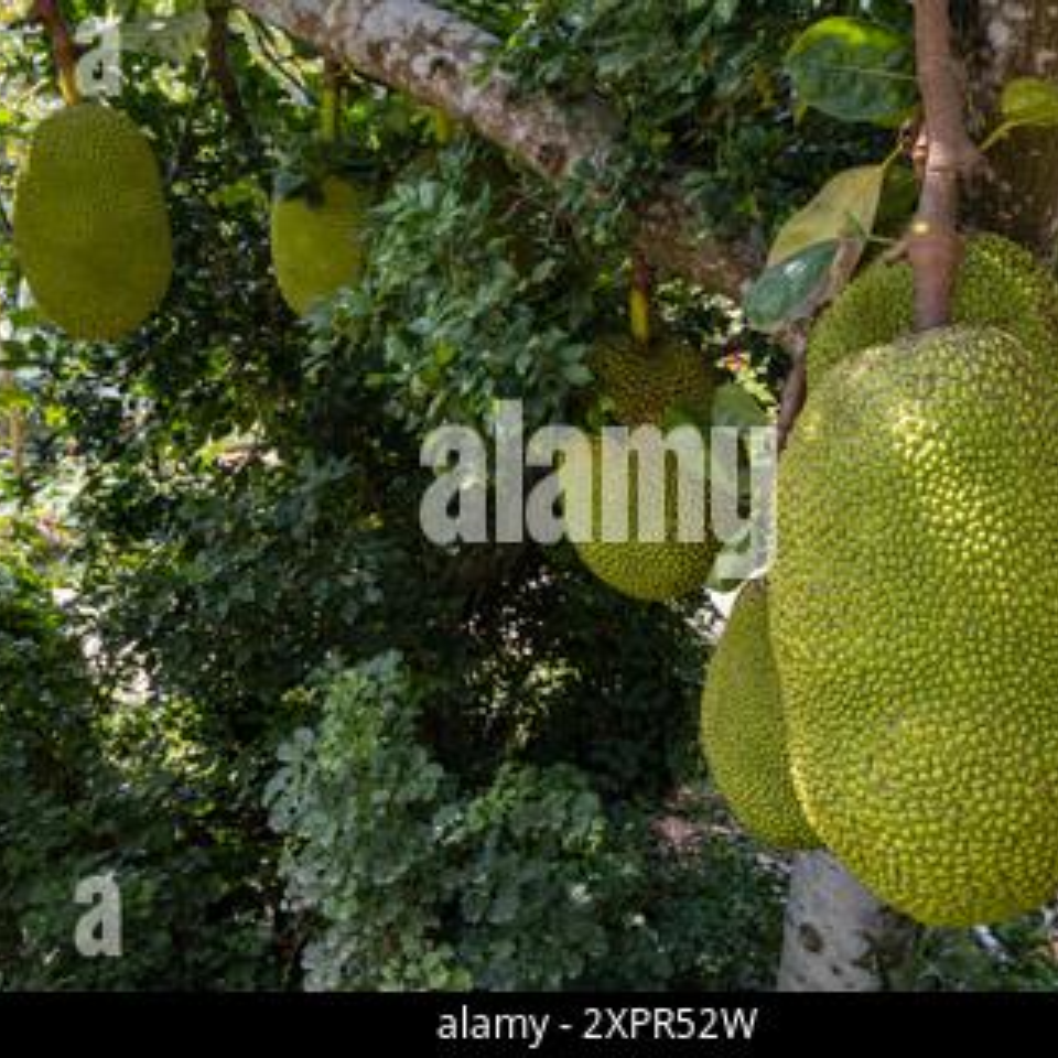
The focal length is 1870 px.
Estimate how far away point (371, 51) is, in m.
1.969
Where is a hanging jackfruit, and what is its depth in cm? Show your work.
Location: (943, 626)
Edges: (924, 335), (970, 917)
Apparent size = √((970 - 924)² + (917 - 335)²) = 584 px
Real size ≈ 42.2 cm
Depth = focal length × real size / apparent size = 1870 × 42.2 / 584 = 135.1 cm
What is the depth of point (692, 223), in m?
1.779
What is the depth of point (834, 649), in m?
1.376
